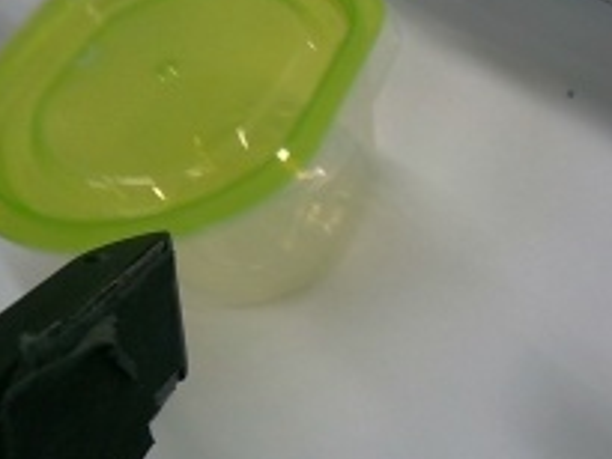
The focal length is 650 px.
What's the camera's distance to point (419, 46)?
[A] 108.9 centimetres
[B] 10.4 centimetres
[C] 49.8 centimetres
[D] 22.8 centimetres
D
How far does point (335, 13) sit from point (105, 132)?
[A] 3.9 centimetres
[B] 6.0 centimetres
B
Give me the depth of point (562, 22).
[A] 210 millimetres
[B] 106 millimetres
A
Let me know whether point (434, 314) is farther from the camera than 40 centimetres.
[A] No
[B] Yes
A
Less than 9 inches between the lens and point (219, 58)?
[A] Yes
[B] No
A
